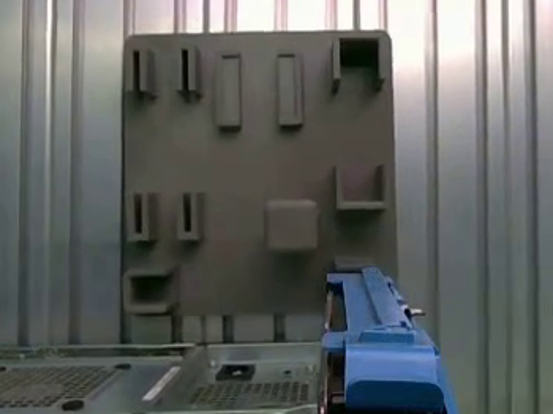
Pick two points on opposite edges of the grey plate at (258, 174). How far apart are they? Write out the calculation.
Real span ≈ 21.6 cm
Edges: (255, 33), (260, 314)
Span in the image = √((260 − 255)² + (314 − 33)²) = 281 px
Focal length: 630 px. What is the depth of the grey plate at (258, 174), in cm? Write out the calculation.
Distance from the camera = focal length × real span ÷ span in the image = 630 × 21.6 ÷ 281 = 48.4 cm
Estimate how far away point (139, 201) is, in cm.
46.1
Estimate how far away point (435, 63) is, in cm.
49.4
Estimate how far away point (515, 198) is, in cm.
49.2
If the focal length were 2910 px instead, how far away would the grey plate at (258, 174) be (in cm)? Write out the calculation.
Distance from the camera = focal length × real span ÷ span in the image = 2910 × 21.6 ÷ 281 = 223.7 cm
